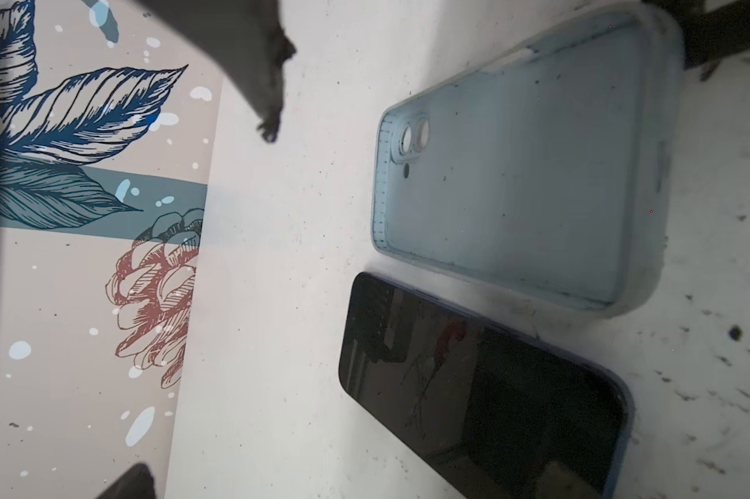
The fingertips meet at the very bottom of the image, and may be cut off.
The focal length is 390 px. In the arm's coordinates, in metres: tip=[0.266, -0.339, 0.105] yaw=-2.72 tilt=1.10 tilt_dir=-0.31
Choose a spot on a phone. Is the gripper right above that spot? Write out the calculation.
Phone: at (483, 394)
Where the gripper would land: (542, 430)
Offset right in the image ~ -0.025 m
Offset up in the image ~ 0.009 m
Image right, in the arm's axes = (cos(yaw), sin(yaw)) = (cos(-2.72), sin(-2.72)) = (-0.912, -0.409)
Image up, in the arm's axes = (-sin(yaw), cos(yaw)) = (0.409, -0.912)
Move = offset right * image right + offset up * image up = -0.025 * (-0.912, -0.409) + 0.009 * (0.409, -0.912) = (0.026, 0.002) m
Target = tip + move = (0.266, -0.339) + (0.026, 0.002) = (0.292, -0.337) m
Length of the move = sqrt(0.026**2 + 0.002**2) = 0.026 m
Lined up (within 0.02 m)? 0.026 >= 0.02, so no
